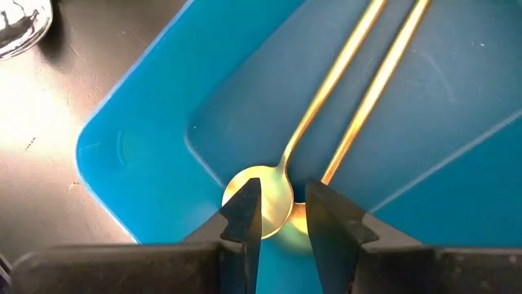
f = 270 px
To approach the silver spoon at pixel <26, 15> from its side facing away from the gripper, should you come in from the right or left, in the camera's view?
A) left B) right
A
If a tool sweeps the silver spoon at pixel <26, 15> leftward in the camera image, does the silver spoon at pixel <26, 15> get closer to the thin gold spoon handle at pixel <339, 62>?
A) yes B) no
B
